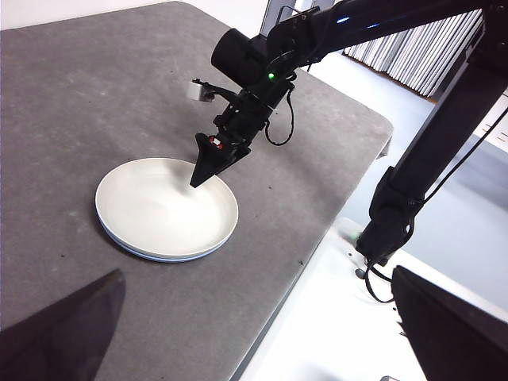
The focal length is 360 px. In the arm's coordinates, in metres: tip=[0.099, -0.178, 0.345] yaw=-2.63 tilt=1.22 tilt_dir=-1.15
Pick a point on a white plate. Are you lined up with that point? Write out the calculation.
White plate: at (163, 220)
Where the gripper would land, going straight down: below the image
Gap right in the image ≈ -0.070 m
Gap up in the image ≈ 0.298 m
Image right, in the arm's axes = (cos(yaw), sin(yaw)) = (cos(-2.63), sin(-2.63)) = (-0.872, -0.490)
Image up, in the arm's axes = (-sin(yaw), cos(yaw)) = (0.490, -0.872)
Move = gap right * image right + gap up * image up = -0.070 * (-0.872, -0.490) + 0.298 * (0.490, -0.872) = (0.207, -0.226) m
Target = tip + move = (0.099, -0.178) + (0.207, -0.226) = (0.306, -0.404) m
Distance to move = sqrt(0.207^2 + (-0.226)^2) = 0.306 m
Lined up (within 0.02 m)? 0.306 >= 0.02, so no
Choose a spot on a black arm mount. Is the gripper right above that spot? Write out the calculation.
Black arm mount: at (262, 63)
Where the gripper would land, going straight down: below the image
Gap right in the image ≈ 0.026 m
Gap up in the image ≈ 0.413 m
Image right, in the arm's axes = (cos(yaw), sin(yaw)) = (cos(-2.63), sin(-2.63)) = (-0.872, -0.490)
Image up, in the arm's axes = (-sin(yaw), cos(yaw)) = (0.490, -0.872)
Move = gap right * image right + gap up * image up = 0.026 * (-0.872, -0.490) + 0.413 * (0.490, -0.872) = (0.180, -0.373) m
Target = tip + move = (0.099, -0.178) + (0.180, -0.373) = (0.279, -0.551) m
Distance to move = sqrt(0.180^2 + (-0.373)^2) = 0.414 m
Lined up (within 0.02 m)? 0.414 >= 0.02, so no
